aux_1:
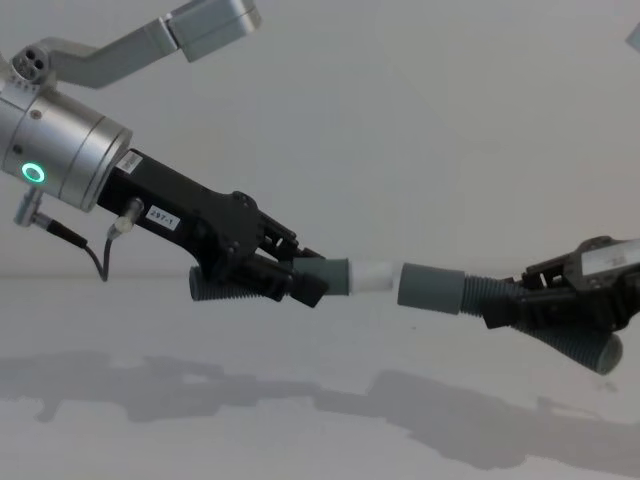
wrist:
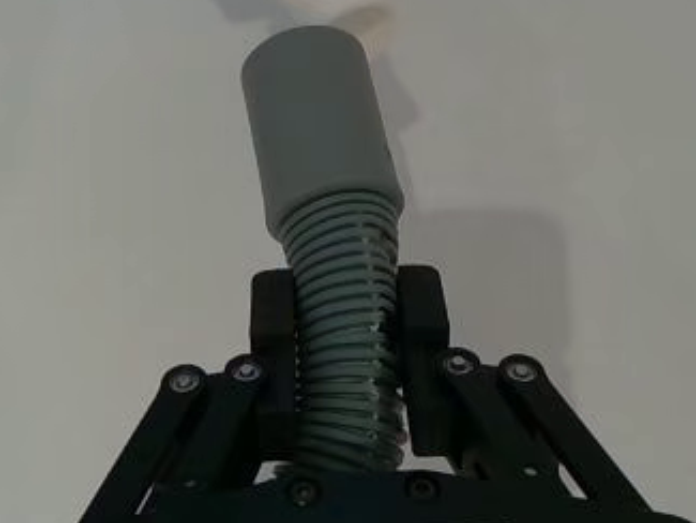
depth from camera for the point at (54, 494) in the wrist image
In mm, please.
about 250 mm

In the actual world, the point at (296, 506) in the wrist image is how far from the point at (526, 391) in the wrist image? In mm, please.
about 50 mm

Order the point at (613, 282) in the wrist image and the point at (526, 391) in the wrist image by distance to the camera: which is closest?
the point at (526, 391) in the wrist image

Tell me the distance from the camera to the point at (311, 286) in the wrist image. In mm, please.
about 166 mm

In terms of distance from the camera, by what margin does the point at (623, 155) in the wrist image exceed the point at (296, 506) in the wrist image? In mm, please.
about 182 mm

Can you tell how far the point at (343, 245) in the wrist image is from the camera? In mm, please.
about 166 mm

